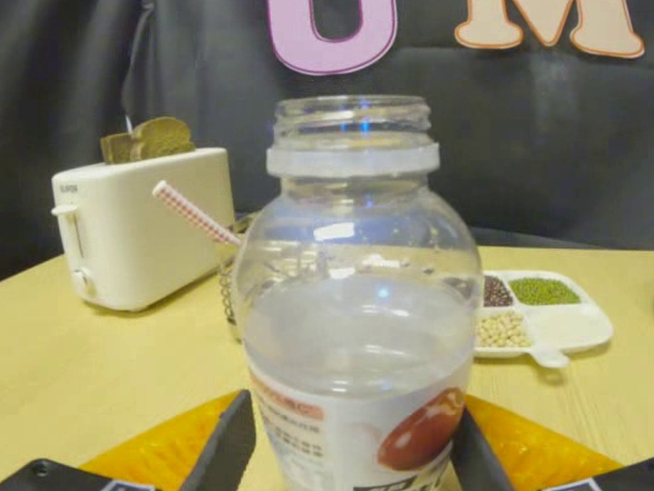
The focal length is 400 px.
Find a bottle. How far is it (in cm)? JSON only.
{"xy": [357, 326], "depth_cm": 8.2}
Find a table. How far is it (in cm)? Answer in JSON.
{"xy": [58, 375], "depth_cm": 24.3}
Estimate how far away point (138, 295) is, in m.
0.354
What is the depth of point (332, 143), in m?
0.084
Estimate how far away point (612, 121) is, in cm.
52.3
